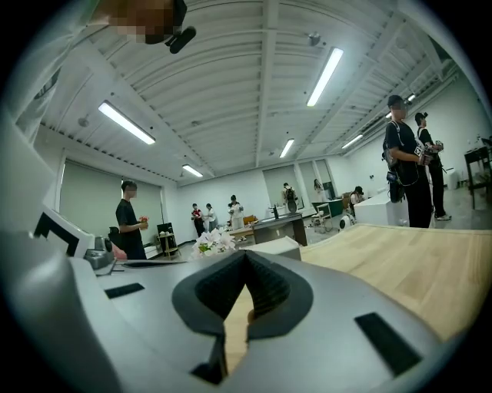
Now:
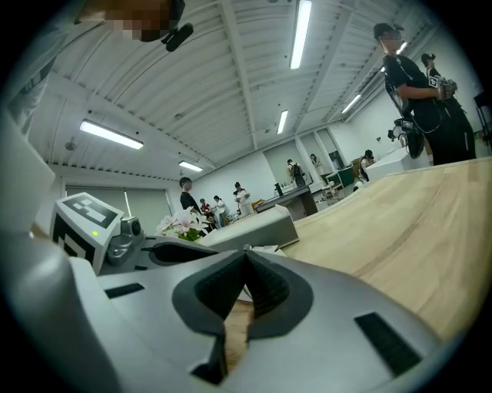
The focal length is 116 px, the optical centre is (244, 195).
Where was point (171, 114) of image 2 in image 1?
[188, 119]
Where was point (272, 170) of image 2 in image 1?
[268, 189]
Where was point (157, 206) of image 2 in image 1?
[150, 200]
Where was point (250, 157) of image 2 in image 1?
[250, 173]
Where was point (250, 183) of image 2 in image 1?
[245, 198]
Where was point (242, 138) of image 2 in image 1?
[246, 155]
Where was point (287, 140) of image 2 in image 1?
[287, 164]
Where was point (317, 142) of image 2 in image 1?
[314, 171]
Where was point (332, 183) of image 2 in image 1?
[322, 212]
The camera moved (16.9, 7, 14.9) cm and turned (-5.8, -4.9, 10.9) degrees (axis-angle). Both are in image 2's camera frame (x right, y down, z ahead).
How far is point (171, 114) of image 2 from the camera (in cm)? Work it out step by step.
In image 1: (188, 119)
Lens distortion: too large to triangulate
Depth ≈ 168.6 cm
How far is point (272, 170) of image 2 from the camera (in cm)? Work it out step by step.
In image 1: (268, 189)
Lens distortion: small
Corrected for the turn = (268, 189) rotated by (5.8, 4.9, -10.9) degrees = (276, 171)
Disparity in x = 276 - 272 = 4 px, too small to triangulate
Depth ≈ 436.9 cm
